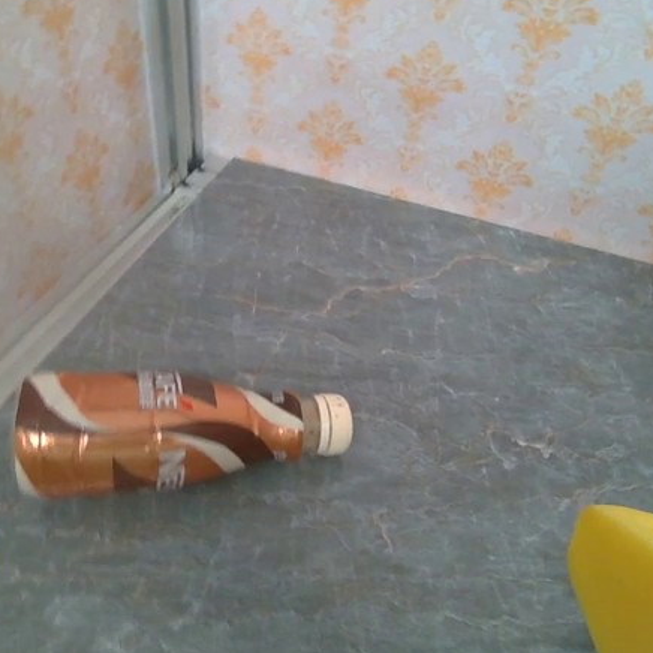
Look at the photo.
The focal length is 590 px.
Prompt: What depth does the camera see the brown bottle at pixel [165, 433] at in millimetres? A rough figure will do.
Response: 269mm

Prompt: Is the brown bottle at pixel [165, 433] to the gripper's left or to its right?
Response: left

